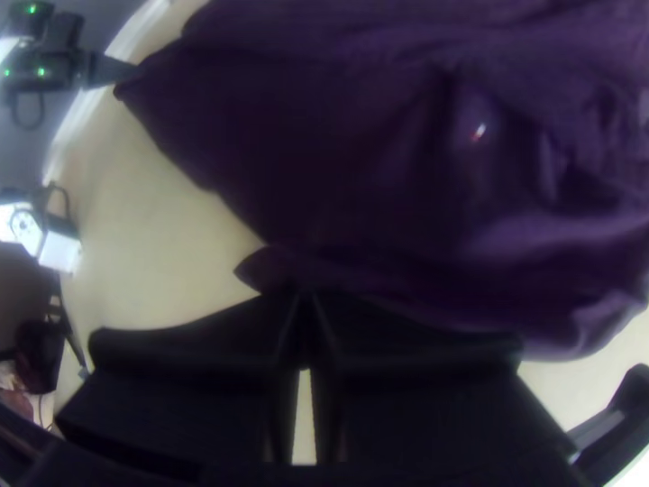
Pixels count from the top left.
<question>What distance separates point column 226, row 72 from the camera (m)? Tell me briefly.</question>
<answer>The range from the camera to point column 226, row 72 is 0.269 m.</answer>
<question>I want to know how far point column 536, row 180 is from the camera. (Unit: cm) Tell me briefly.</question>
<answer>Point column 536, row 180 appears at a camera distance of 13.1 cm.</answer>
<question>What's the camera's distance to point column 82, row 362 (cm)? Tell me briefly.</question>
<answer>In this image, the depth of point column 82, row 362 is roughly 29.0 cm.</answer>
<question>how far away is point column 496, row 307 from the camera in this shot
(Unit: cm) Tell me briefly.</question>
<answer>Point column 496, row 307 appears at a camera distance of 13.4 cm.</answer>
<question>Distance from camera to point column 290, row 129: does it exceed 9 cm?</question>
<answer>yes</answer>
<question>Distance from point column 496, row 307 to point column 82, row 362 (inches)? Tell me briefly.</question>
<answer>The estimated distance from point column 496, row 307 to point column 82, row 362 is 17.4 in.</answer>
